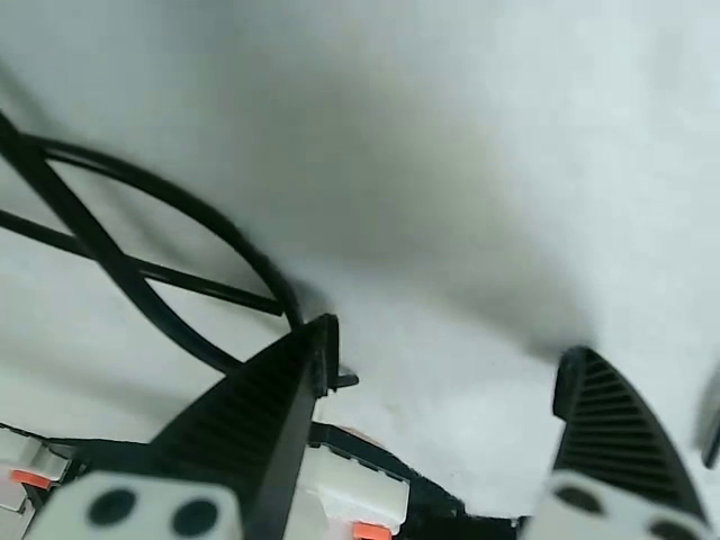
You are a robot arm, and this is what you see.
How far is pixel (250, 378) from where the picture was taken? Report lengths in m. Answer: Around 0.106 metres.
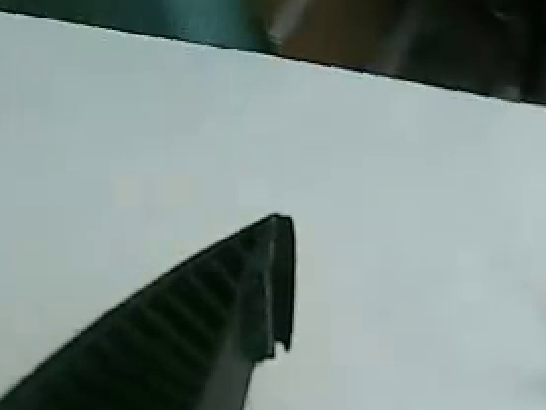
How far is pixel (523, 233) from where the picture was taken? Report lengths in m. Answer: Around 0.507 metres.
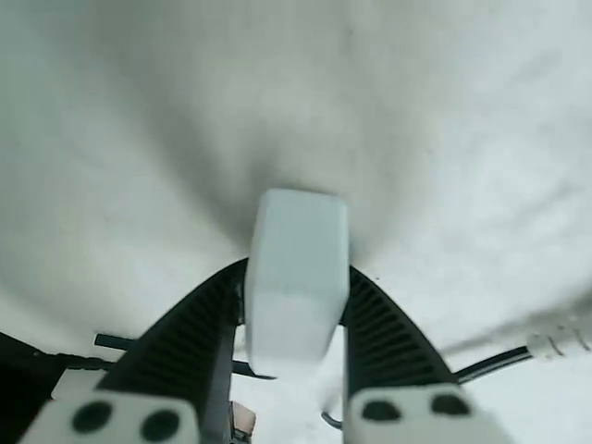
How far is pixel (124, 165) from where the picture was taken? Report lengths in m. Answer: Around 0.111 metres.
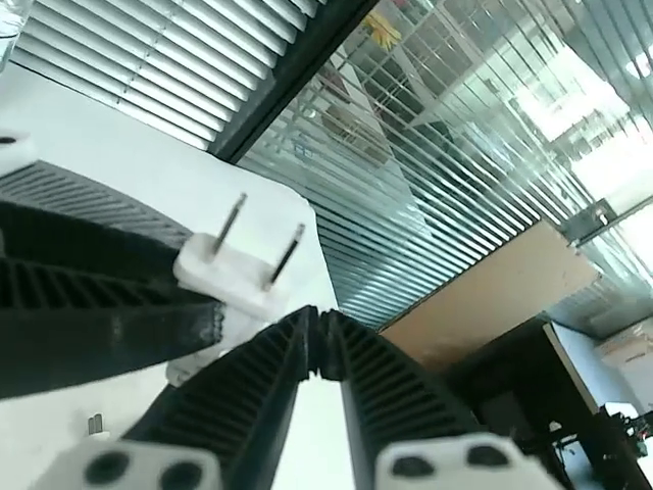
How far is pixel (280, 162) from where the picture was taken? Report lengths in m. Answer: Around 0.869 metres.
